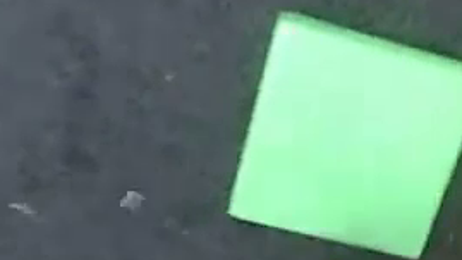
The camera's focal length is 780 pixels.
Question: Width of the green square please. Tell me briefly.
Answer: 3.5 cm or so.

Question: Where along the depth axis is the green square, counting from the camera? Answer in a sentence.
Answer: I'd estimate 13.0 cm.

